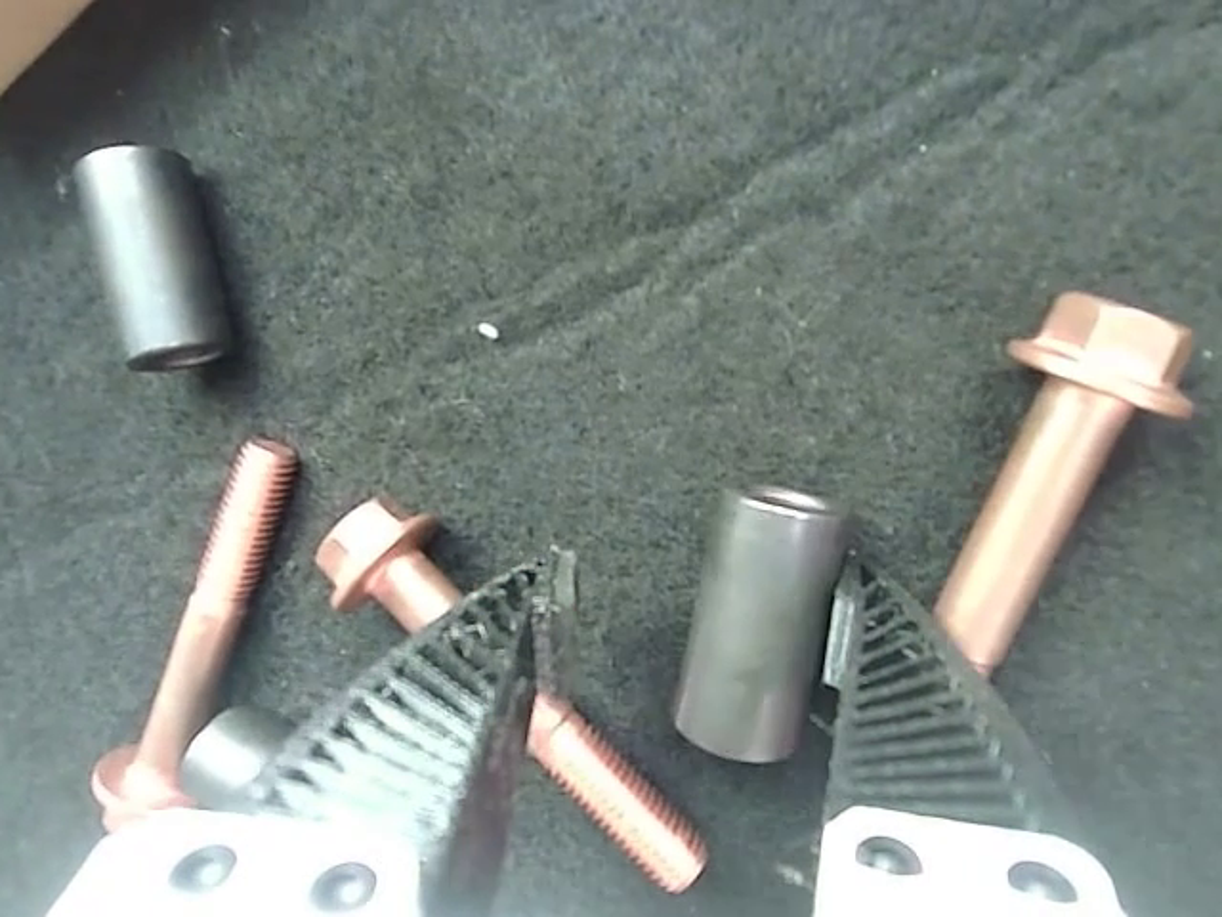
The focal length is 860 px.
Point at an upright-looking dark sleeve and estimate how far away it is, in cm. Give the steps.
Location: (764, 621)
Edge pixels: (726, 759), (792, 492)
Apparent size = √((792 − 726)² + (759 − 492)²) = 275 px
Actual size ≈ 3.8 cm
Distance from the camera = focal length × actual size ÷ apparent size = 860 × 3.8 ÷ 275 = 11.9 cm
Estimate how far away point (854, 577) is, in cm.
11.9
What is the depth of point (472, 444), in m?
0.144
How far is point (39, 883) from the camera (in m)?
0.188
